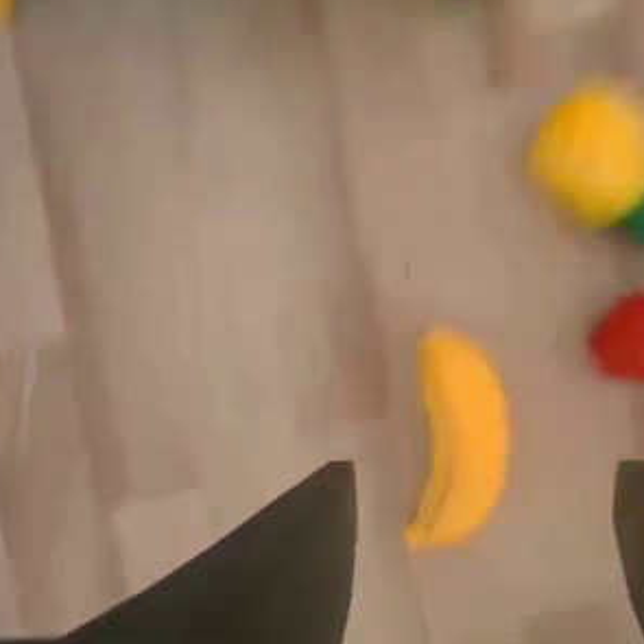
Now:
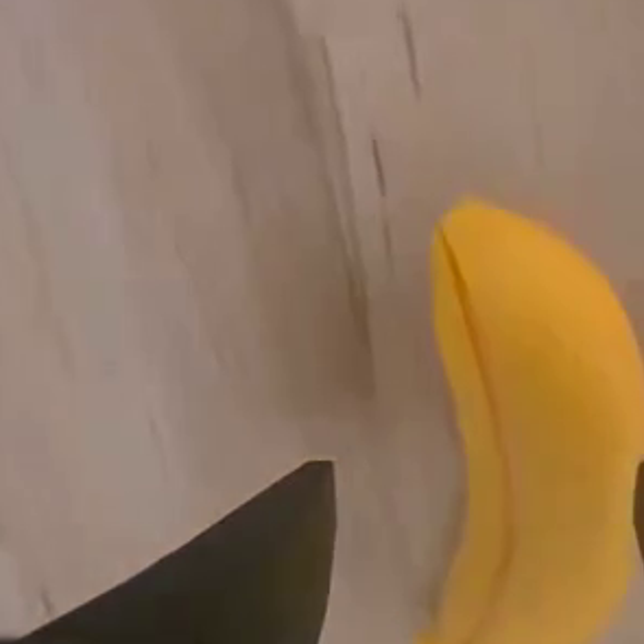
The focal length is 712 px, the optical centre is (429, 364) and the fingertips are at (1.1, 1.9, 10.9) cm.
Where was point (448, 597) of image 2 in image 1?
[423, 501]
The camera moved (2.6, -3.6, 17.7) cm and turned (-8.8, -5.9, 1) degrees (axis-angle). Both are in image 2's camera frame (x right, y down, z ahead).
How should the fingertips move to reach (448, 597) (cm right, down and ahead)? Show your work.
Match in image 1: (423, 501)
Lens distortion: small
Without the rotation = (423, 501) rotated by (8.8, 5.9, -1) degrees = (498, 390)
Disparity in y = 390 - 597 = -207 px
Pixels from centre = 390 - 364 = 26 px
Depth = (focal length * move down - pixels from centre * move ahead) / disparity = (712 * (-3.6) - 26 * 17.7) / (-207) = (-2563.2 - 460.2) / (-207) = -3023.4 / (-207) = 14.6 cm
Right of the camera = (x - centre x) * depth / focal length = (448 - 429) * 14.6 / 712 = 0.4 cm
Down from the camera = (y - centre y) * depth / focal length = (597 - 364) * 14.6 / 712 = 4.8 cm
From the fingertips = (right, down, depth) - fingertips = (0.4, 4.8, 14.6) - (1.1, 1.9, 10.9) = (-0.7, 2.9, 3.7) cm
If I closed now, would that point be between the fingertips? no
